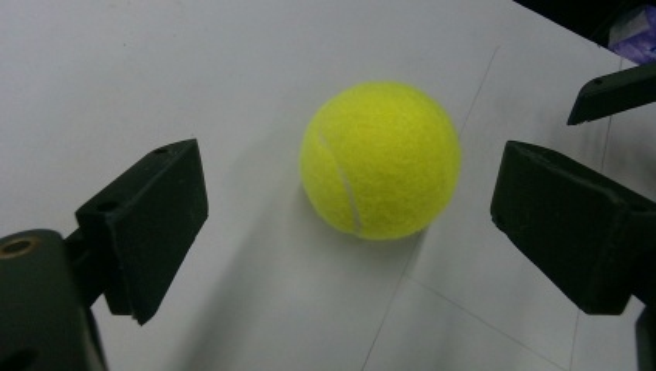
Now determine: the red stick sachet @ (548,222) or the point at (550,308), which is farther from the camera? Not in the image.
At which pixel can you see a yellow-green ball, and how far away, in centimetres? (381,161), 11 cm
